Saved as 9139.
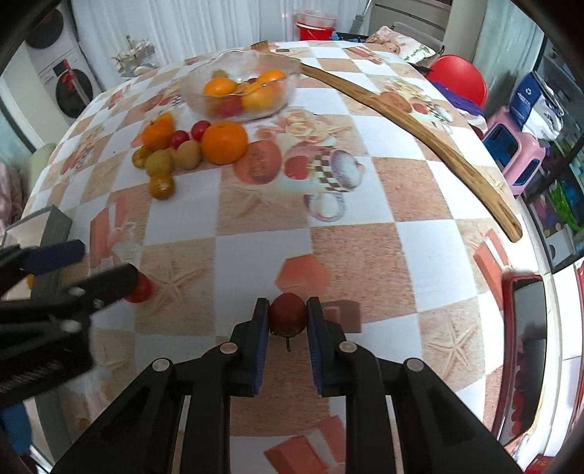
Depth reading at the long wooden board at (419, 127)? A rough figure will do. 18 centimetres.
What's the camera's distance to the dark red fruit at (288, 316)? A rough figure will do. 11 centimetres.
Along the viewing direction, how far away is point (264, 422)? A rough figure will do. 10 centimetres.
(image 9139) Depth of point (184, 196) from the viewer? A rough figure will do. 17 centimetres.
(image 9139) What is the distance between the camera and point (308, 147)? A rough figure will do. 18 centimetres.
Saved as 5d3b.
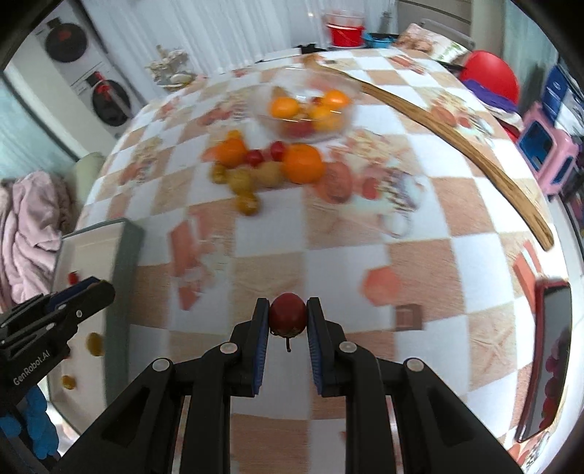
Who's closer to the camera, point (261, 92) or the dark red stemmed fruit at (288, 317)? The dark red stemmed fruit at (288, 317).
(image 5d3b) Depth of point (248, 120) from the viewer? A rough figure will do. 27 centimetres.
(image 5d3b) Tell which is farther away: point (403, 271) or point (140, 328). Point (140, 328).
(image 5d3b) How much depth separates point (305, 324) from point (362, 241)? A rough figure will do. 6 centimetres.
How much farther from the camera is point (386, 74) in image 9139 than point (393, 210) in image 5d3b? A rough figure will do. 7 centimetres.
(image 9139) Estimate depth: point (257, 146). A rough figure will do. 18 centimetres.
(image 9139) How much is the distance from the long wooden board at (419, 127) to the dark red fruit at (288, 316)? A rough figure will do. 23 centimetres.
